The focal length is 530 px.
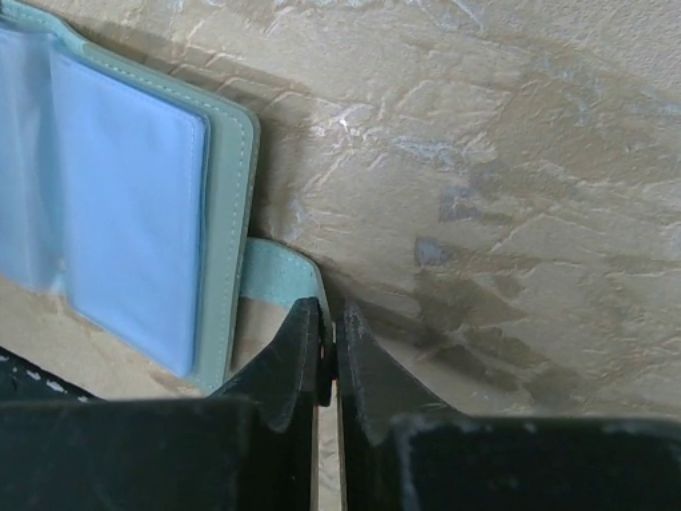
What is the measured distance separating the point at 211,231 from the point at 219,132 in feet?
0.095

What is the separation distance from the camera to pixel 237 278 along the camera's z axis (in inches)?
6.05

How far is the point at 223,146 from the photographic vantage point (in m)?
0.133

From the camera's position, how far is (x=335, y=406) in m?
0.175

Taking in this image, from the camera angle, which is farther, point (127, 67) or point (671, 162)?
point (127, 67)

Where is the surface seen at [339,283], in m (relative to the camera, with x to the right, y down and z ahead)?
(0.000, 0.008, 0.153)

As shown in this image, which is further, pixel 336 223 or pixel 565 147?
pixel 336 223

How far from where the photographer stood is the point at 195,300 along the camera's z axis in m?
0.159

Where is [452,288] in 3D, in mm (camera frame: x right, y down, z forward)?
(30, 9, 140)

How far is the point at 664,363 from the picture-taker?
0.413 ft

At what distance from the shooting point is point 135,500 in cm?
3.1

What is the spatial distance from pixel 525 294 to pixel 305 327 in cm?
5.6

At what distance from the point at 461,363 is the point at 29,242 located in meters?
0.153

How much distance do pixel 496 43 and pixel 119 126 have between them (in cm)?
10.0

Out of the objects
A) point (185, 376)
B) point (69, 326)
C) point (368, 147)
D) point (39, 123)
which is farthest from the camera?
point (69, 326)

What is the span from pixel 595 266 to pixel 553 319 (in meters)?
0.018

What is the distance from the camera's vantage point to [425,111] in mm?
123

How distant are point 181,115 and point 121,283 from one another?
6.8cm

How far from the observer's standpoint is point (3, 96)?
0.158 metres

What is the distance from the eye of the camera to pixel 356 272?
0.150 m

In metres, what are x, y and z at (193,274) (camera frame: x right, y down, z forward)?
(-0.043, 0.005, 0.153)

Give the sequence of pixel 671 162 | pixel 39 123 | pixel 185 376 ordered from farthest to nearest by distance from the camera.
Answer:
pixel 185 376 → pixel 39 123 → pixel 671 162
